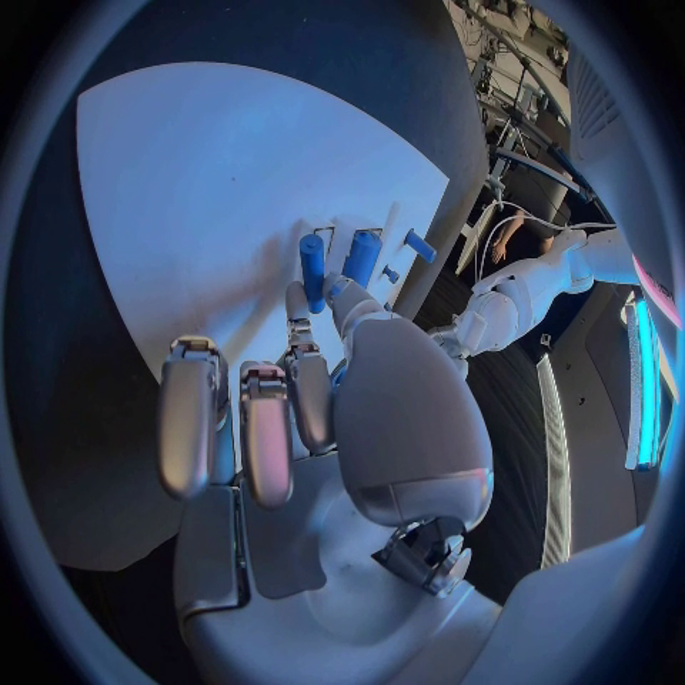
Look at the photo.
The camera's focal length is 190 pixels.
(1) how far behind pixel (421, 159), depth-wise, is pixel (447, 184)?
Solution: 94 mm.
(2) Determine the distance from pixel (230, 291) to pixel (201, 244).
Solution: 32 mm.
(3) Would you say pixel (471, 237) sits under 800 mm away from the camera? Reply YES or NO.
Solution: NO.
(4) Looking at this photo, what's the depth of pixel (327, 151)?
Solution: 95 mm.
